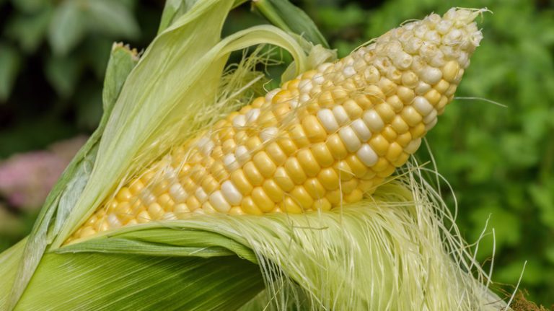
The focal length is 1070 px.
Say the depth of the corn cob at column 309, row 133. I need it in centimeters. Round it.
37 centimeters from the camera.
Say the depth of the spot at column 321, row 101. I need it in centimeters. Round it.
38 centimeters from the camera.
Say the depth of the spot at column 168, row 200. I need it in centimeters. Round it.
39 centimeters from the camera.
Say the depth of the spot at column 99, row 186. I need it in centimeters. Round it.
39 centimeters from the camera.
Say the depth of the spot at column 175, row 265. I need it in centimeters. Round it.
37 centimeters from the camera.
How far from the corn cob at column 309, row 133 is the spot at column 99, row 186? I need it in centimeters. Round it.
It comes to 8 centimeters.
